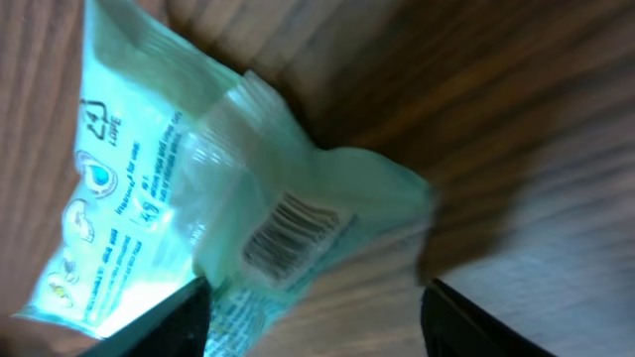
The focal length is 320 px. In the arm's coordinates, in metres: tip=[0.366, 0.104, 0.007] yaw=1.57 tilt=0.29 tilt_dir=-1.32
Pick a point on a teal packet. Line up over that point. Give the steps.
Teal packet: at (212, 197)
Going straight down, the gripper lands at: (327, 258)
Gap right in the image ~ -0.027 m
Gap up in the image ~ 0.030 m
Image right, in the arm's axes = (cos(yaw), sin(yaw)) = (cos(1.57), sin(1.57)) = (0.001, 1.000)
Image up, in the arm's axes = (-sin(yaw), cos(yaw)) = (-1.000, 0.001)
Move = gap right * image right + gap up * image up = -0.027 * (0.001, 1.000) + 0.030 * (-1.000, 0.001) = (-0.030, -0.027) m
Target = tip + move = (0.366, 0.104) + (-0.030, -0.027) = (0.336, 0.077) m
Length of the move = sqrt((-0.030)**2 + (-0.027)**2) = 0.040 m
Lined up before moving (within 0.02 m)? 0.040 >= 0.02, so no
